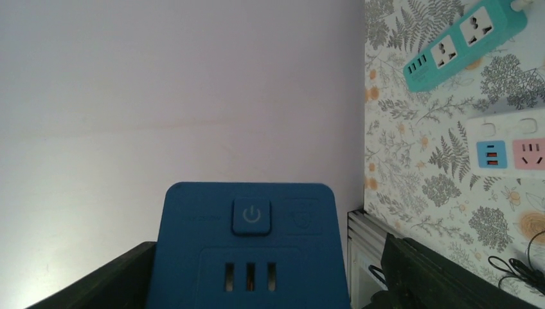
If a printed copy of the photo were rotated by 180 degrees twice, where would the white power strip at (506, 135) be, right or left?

Right

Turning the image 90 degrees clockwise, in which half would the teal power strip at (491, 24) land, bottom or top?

Bottom

